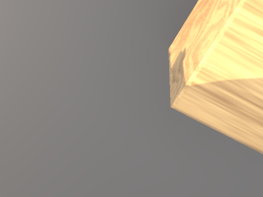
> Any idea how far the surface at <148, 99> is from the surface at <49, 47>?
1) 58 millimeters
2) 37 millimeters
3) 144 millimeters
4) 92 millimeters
2)
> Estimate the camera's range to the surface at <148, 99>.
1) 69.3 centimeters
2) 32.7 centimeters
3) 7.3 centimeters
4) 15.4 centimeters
4)
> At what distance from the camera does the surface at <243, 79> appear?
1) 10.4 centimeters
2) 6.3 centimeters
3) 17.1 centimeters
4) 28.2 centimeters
1)
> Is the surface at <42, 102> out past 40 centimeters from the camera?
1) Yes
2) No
2)
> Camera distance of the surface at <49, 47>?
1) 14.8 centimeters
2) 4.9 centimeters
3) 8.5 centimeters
1)
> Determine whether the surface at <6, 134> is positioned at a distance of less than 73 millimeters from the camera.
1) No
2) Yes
1)
